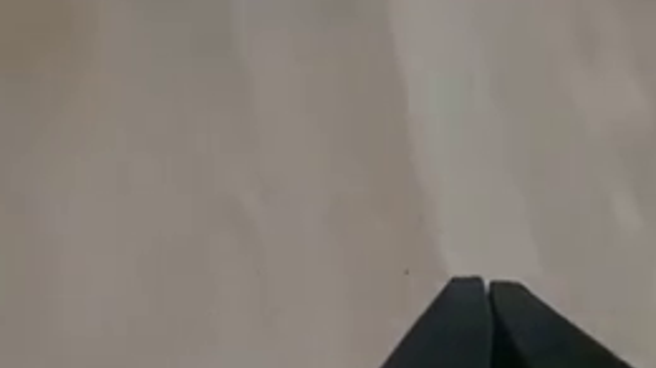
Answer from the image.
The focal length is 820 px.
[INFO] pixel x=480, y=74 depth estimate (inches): 15.0
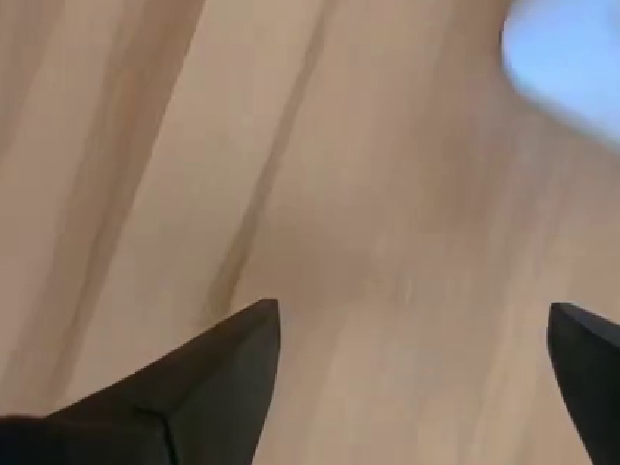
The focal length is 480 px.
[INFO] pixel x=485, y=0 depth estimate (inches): 7.7
